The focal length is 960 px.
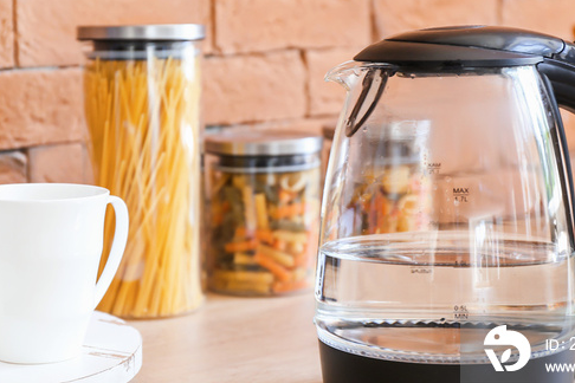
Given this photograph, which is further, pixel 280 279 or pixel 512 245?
pixel 280 279

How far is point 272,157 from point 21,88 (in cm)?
28

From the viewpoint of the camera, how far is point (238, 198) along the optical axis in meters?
1.03

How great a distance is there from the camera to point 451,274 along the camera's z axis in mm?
642

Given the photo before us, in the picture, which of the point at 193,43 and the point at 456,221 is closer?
the point at 456,221

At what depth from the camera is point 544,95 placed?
2.18ft

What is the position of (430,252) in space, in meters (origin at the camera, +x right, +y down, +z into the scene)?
(0.10, 0.04, 0.65)

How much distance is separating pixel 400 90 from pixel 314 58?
2.03 feet

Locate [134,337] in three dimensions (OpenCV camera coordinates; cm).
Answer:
(-12, 12, 76)

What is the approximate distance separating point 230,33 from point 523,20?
0.55 metres

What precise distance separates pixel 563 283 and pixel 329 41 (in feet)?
2.24

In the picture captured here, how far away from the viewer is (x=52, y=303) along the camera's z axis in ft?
2.23

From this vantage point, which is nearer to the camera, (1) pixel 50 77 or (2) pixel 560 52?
(2) pixel 560 52

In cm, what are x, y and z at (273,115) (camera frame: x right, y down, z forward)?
(-2, -10, 125)

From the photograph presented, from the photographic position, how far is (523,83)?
25.9 inches

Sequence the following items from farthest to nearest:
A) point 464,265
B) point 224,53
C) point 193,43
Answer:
point 224,53 > point 193,43 > point 464,265

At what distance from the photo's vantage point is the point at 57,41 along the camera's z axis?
1037 mm

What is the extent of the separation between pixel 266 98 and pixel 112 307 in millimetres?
399

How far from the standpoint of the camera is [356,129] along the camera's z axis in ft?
2.28

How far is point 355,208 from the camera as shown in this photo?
69cm

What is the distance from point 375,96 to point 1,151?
1.61 ft

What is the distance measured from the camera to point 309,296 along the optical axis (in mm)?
1054

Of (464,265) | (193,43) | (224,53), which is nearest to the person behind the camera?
(464,265)
